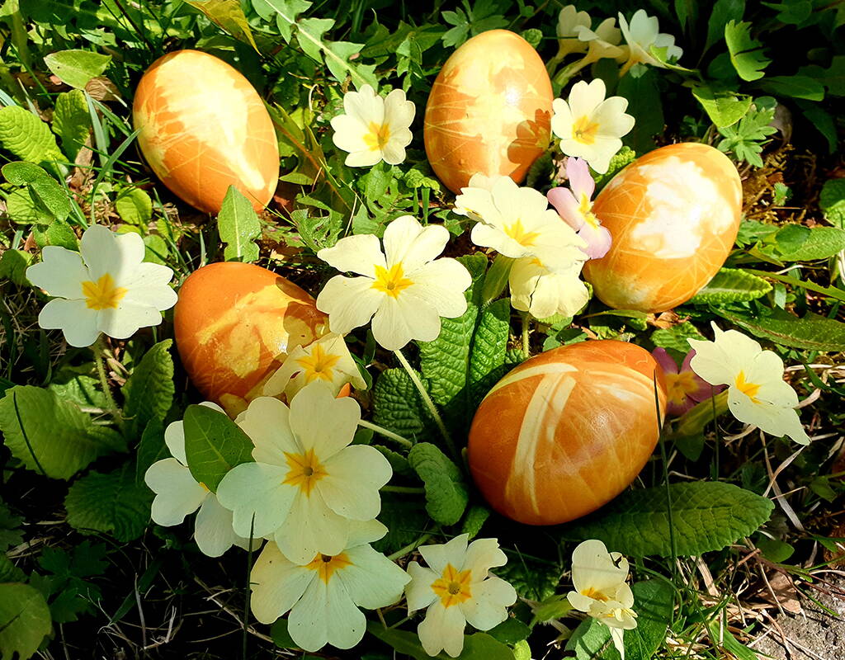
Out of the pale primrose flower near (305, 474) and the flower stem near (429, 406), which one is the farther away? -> The flower stem lies farther out.
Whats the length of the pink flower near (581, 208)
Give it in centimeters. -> About 3.0 centimeters, I think.
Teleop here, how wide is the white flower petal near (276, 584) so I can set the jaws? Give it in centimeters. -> Best guess: 1.6 centimeters.
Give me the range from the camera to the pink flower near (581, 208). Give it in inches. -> Roughly 12.3 inches.
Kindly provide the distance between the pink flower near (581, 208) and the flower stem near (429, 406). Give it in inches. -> Looks like 2.9 inches.
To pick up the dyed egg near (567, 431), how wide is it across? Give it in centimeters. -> Maybe 4.0 centimeters.
